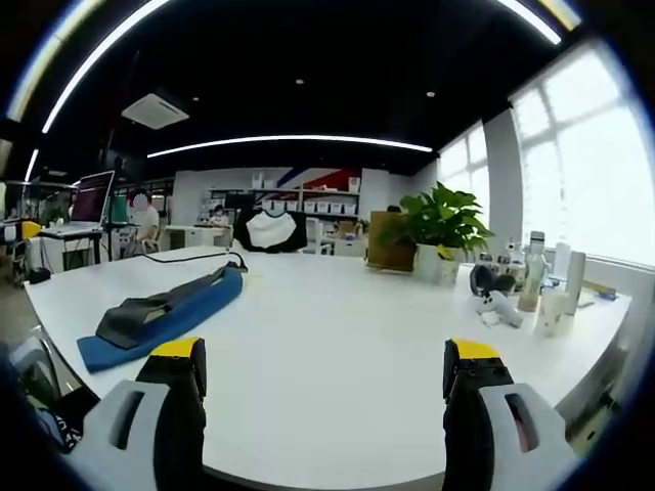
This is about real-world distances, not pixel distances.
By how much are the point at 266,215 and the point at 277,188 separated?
4348 mm

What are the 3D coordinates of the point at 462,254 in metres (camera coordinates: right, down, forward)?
(0.469, 0.033, 0.633)

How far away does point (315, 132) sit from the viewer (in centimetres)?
363.6

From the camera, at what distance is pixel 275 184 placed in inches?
216.94

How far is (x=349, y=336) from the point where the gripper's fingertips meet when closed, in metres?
0.20

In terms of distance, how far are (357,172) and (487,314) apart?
5422 millimetres

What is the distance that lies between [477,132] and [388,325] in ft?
11.32

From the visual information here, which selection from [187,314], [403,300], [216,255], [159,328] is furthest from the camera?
[216,255]

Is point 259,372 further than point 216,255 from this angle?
No

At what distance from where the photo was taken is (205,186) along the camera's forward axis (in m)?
5.63

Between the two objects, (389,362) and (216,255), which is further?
(216,255)

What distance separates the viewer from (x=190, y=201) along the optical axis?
18.458ft

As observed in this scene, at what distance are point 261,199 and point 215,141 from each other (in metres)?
2.07

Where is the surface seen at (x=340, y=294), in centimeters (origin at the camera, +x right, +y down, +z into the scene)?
(3.8, 12.4, 52.8)

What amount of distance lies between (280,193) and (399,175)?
3.16 meters

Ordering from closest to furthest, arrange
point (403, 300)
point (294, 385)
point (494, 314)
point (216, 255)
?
point (294, 385) → point (494, 314) → point (403, 300) → point (216, 255)

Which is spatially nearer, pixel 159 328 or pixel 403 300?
pixel 159 328

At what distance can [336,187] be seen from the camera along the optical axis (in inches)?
210.75

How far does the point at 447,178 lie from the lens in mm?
3442

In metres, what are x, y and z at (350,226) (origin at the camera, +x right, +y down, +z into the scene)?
(0.387, -0.275, 3.287)

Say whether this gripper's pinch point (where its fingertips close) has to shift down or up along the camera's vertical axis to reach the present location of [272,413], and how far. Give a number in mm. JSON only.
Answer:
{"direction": "down", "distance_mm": 93}

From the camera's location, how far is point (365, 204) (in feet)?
17.21

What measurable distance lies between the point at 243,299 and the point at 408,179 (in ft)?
18.69

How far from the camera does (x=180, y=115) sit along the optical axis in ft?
7.51

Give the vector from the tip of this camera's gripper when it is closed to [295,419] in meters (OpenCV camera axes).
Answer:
(-0.037, 0.095, 0.010)

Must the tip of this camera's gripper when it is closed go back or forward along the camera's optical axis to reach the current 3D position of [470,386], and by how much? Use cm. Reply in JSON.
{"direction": "back", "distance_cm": 7.1}

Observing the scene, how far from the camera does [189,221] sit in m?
5.60
